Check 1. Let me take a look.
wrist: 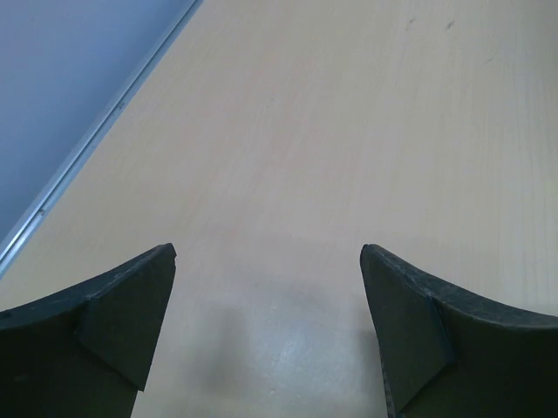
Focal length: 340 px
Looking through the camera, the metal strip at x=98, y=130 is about thirty-one centimetres away.
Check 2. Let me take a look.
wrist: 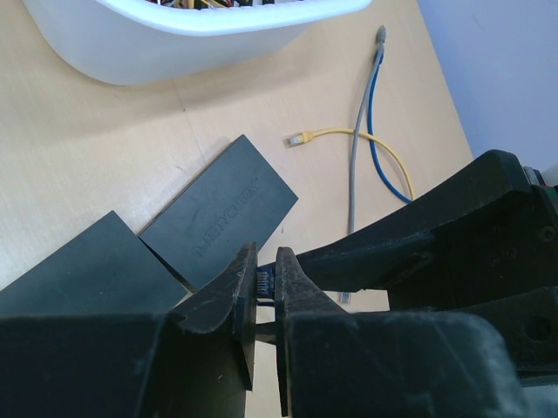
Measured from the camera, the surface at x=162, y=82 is thirty-six centimetres away.
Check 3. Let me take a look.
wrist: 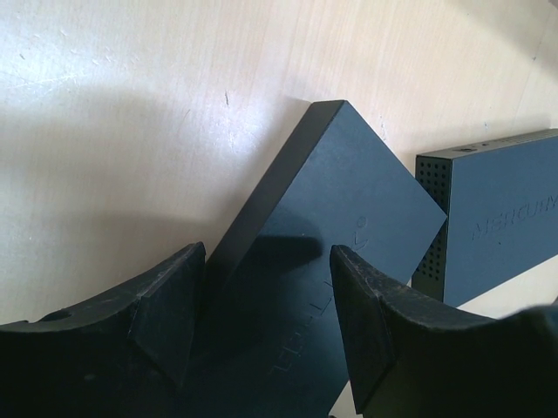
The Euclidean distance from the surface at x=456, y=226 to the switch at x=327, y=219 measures nine centimetres.
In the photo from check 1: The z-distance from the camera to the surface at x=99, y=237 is twenty-three centimetres.
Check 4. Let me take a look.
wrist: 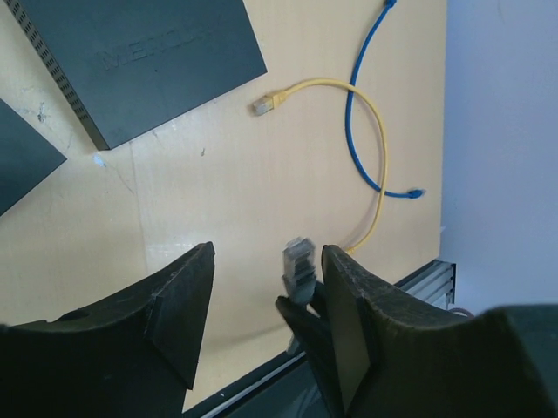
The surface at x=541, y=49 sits fifty-five centimetres from the camera.
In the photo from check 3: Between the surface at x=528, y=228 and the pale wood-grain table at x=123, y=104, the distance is twenty-seven centimetres.
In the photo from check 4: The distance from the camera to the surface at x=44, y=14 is nineteen centimetres.
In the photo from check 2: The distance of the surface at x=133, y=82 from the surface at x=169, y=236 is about fifteen centimetres.
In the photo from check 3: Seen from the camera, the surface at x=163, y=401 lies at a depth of ten centimetres.
